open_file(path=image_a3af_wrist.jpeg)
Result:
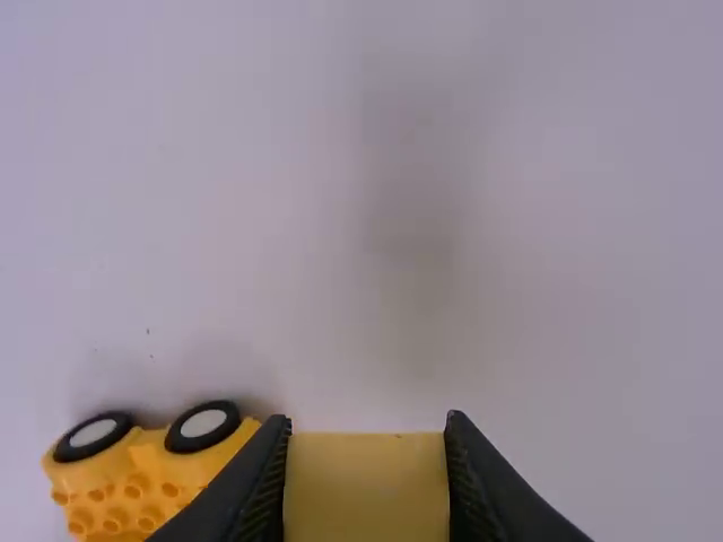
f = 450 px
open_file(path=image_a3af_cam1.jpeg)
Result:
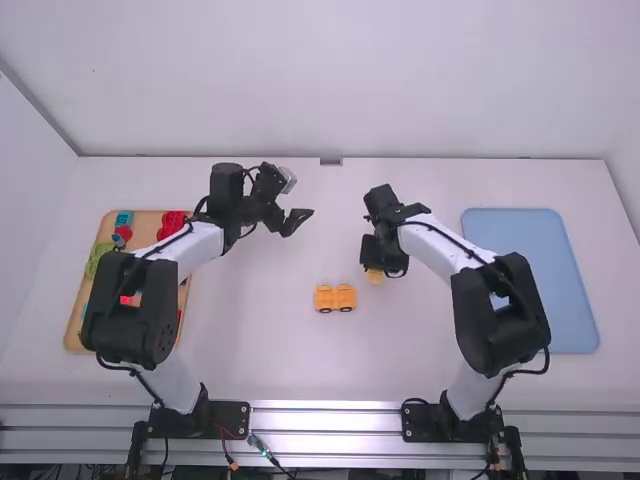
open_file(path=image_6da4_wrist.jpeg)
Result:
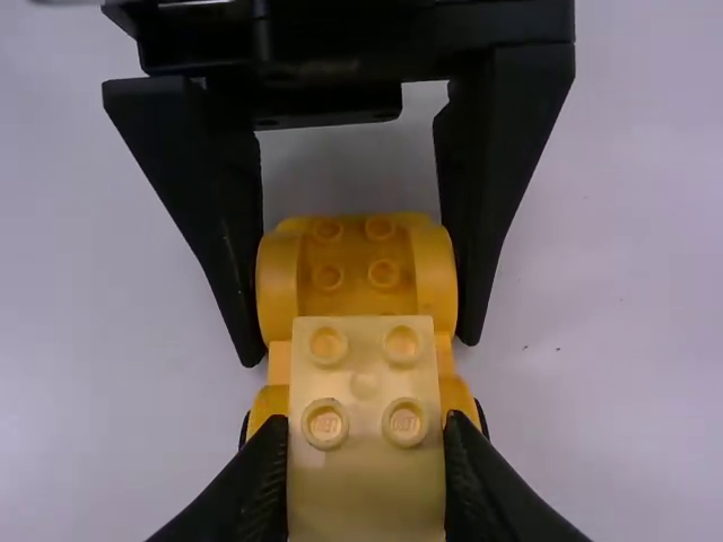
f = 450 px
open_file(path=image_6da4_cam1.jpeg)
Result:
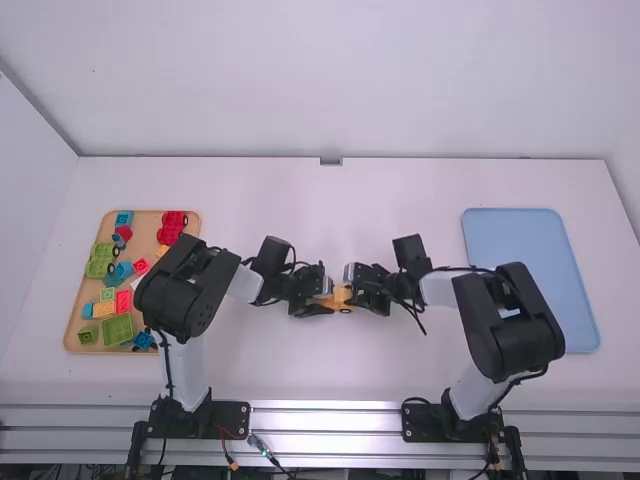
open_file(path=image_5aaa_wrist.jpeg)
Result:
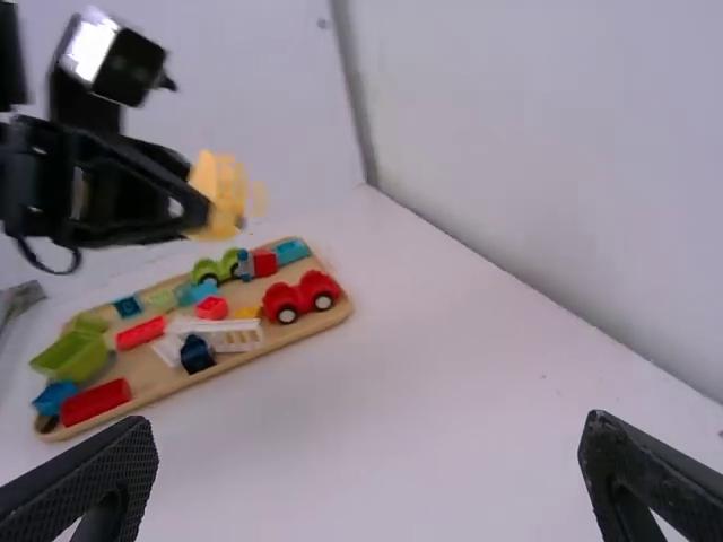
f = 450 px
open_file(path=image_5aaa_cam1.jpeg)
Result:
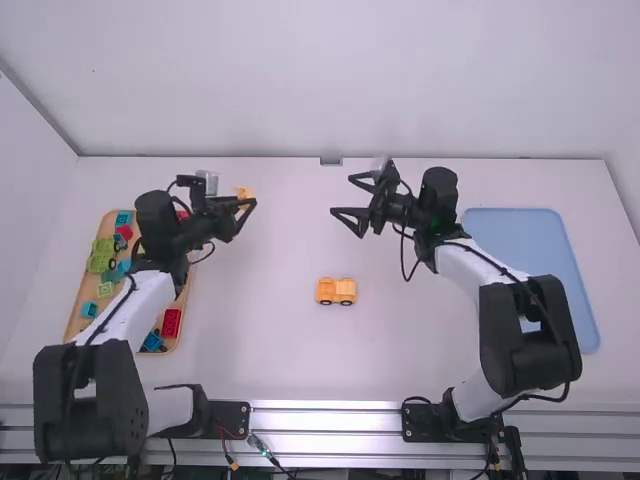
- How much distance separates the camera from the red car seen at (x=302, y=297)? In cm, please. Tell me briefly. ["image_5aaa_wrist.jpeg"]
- About 56.3 centimetres from the camera.
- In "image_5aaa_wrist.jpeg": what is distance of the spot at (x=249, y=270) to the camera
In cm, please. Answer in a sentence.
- I'd estimate 66.2 centimetres.
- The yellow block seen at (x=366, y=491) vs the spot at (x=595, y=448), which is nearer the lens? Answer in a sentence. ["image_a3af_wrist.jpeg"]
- It looks like the yellow block seen at (x=366, y=491) is nearer.
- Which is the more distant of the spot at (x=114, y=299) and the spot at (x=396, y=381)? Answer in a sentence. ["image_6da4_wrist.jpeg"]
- It would be the spot at (x=114, y=299).
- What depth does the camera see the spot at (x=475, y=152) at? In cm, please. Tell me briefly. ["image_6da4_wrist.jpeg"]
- 10.6 centimetres from the camera.
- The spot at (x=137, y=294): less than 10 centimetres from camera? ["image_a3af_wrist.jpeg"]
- No.
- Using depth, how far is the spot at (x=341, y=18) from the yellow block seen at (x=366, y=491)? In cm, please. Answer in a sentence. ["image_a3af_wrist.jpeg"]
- I'd say 12.8 centimetres.
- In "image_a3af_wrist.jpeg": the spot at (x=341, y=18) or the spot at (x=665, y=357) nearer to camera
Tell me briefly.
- Closer: the spot at (x=341, y=18)
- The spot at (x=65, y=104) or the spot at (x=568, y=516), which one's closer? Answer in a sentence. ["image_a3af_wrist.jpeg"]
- The spot at (x=65, y=104) is closer.
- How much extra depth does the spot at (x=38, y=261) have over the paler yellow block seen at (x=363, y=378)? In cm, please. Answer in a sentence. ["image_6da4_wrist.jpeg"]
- My estimate is 6.5 centimetres.
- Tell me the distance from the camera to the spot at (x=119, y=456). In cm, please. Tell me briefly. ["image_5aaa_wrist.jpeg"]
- Close to 8.2 centimetres.
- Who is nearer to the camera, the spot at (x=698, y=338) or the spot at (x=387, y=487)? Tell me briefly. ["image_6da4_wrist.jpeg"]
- Looks like the spot at (x=387, y=487).
